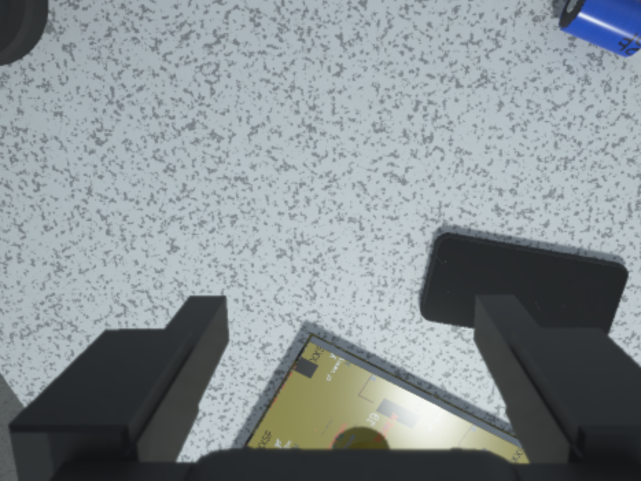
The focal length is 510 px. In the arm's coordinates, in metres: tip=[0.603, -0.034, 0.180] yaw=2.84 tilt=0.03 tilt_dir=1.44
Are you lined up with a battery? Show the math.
Battery: at (619, 22)
Going straight down, the gripper lands at: (348, 182)
Offset right in the picture ≈ 0.161 m
Offset up in the picture ≈ 0.101 m
Picture right, in the arm's axes = (cos(yaw), sin(yaw)) = (cos(2.84), sin(2.84)) = (-0.955, 0.297)
Picture up, in the arm's axes = (-sin(yaw), cos(yaw)) = (-0.297, -0.955)
Move = offset right · picture right + offset up · picture up = 0.161 · (-0.955, 0.297) + 0.101 · (-0.297, -0.955) = (-0.184, -0.049) m
New position = tip + move = (0.603, -0.034) + (-0.184, -0.049) = (0.419, -0.083) m
Length of the move = √((-0.184)² + (-0.049)²) = 0.190 m
Lined up (within 0.02 m)? 0.190 ≥ 0.02, so no
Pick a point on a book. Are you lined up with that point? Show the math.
Book: at (367, 410)
Going straight down, the gripper lands at: (348, 182)
Offset right in the picture ≈ 0.013 m
Offset up in the picture ≈ -0.176 m
Picture right, in the arm's axes = (cos(yaw), sin(yaw)) = (cos(2.84), sin(2.84)) = (-0.955, 0.297)
Picture up, in the arm's axes = (-sin(yaw), cos(yaw)) = (-0.297, -0.955)
Move = offset right · picture right + offset up · picture up = 0.013 · (-0.955, 0.297) + (-0.176) · (-0.297, -0.955) = (0.040, 0.172) m
New position = tip + move = (0.603, -0.034) + (0.040, 0.172) = (0.643, 0.138) m
Length of the move = √(0.040² + 0.172²) = 0.177 m
Lined up (within 0.02 m)? 0.177 ≥ 0.02, so no
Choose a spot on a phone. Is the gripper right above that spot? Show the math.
Phone: at (526, 275)
Going straight down, the gripper lands at: (348, 182)
Offset right in the picture ≈ 0.128 m
Offset up in the picture ≈ -0.068 m
Picture right, in the arm's axes = (cos(yaw), sin(yaw)) = (cos(2.84), sin(2.84)) = (-0.955, 0.297)
Picture up, in the arm's axes = (-sin(yaw), cos(yaw)) = (-0.297, -0.955)
Move = offset right · picture right + offset up · picture up = 0.128 · (-0.955, 0.297) + (-0.068) · (-0.297, -0.955) = (-0.102, 0.103) m
New position = tip + move = (0.603, -0.034) + (-0.102, 0.103) = (0.501, 0.069) m
Length of the move = √((-0.102)² + 0.103²) = 0.145 m
Lined up (within 0.02 m)? 0.145 ≥ 0.02, so no
